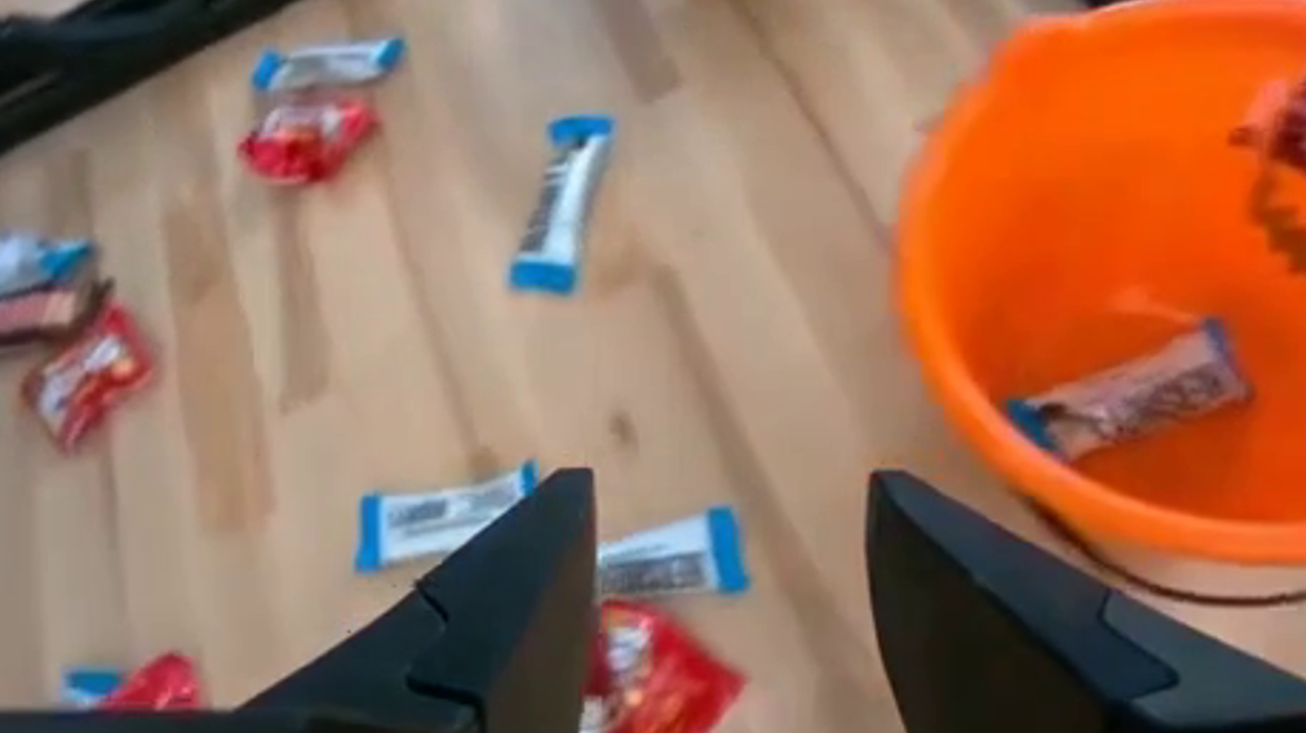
### If a zoomed-in crop is centered on the red candy located at (300,146) and I want it on the red packet located at (660,688) instead, which way do I slide the crop, right or left?
right

### If the red candy located at (300,146) drifted to the left in the image and the red packet located at (660,688) didn't move, would the two get closer horizontally?
no

